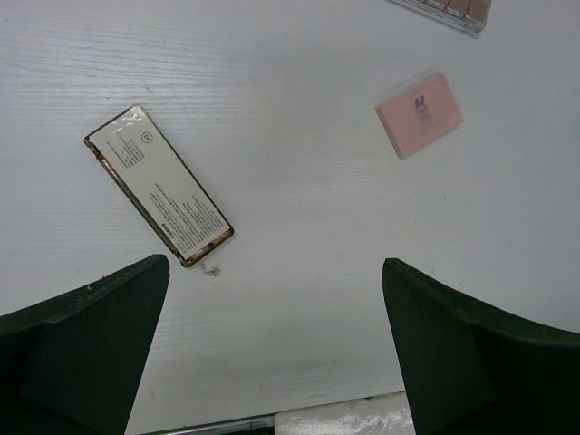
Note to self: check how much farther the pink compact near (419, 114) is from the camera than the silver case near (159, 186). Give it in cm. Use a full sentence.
The camera's distance to the pink compact near (419, 114) is greater than its distance to the silver case near (159, 186) by 4.6 centimeters.
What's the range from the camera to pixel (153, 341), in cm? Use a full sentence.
The z-distance from the camera to pixel (153, 341) is 29.9 centimeters.
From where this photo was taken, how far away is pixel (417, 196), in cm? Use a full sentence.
The camera sees pixel (417, 196) at a depth of 34.2 centimeters.
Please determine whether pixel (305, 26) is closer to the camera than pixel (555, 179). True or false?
True.
